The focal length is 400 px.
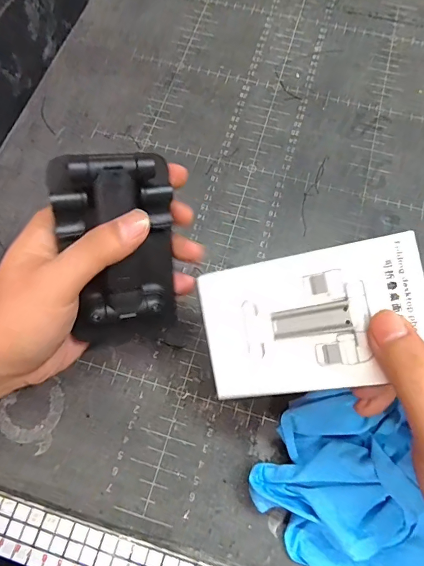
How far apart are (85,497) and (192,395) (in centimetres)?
9.3

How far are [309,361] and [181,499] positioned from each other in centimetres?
13.6

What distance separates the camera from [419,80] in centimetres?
38.8

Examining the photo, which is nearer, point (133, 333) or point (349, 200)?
point (133, 333)

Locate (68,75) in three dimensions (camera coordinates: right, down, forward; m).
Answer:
(-0.142, -0.205, 0.390)

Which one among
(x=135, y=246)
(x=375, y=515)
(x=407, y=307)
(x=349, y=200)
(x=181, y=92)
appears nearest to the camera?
(x=407, y=307)

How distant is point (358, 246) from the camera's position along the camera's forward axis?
0.641 feet

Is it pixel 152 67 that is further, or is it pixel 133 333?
pixel 152 67

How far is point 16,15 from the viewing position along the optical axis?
0.698 meters

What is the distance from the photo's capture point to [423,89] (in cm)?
38.4

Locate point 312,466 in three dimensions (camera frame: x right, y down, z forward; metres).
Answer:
(0.062, 0.111, 0.247)

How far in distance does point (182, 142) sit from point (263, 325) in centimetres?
21.9

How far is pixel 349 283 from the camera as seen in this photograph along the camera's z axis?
0.646 feet

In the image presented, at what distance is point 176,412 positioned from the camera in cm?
28.4

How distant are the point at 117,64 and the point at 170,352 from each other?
0.294 metres

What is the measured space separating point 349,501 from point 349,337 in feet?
0.363

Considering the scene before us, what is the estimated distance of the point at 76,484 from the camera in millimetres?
268

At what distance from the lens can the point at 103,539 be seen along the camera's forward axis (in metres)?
0.257

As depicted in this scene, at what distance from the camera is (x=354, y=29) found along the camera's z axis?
413 mm

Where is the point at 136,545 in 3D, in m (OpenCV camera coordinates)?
(-0.047, 0.164, 0.256)

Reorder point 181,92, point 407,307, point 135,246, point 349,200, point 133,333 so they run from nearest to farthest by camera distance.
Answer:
point 407,307
point 135,246
point 133,333
point 349,200
point 181,92

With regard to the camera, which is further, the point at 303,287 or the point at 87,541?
the point at 87,541

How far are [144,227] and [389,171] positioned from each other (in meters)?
0.251
